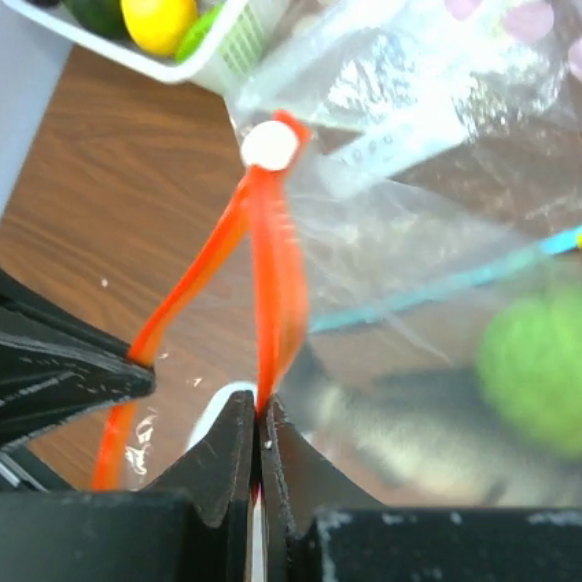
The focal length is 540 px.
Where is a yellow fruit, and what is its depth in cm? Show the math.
Location: (158, 24)
Edges: (128, 28), (188, 28)
Apparent span = 188 - 128 = 60 px
Real span: about 6.4 cm
Depth = focal length * real span / apparent span = 540 * 6.4 / 60 = 57.6 cm
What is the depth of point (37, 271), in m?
0.665
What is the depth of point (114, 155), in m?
0.633
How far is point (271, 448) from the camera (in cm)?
10.2
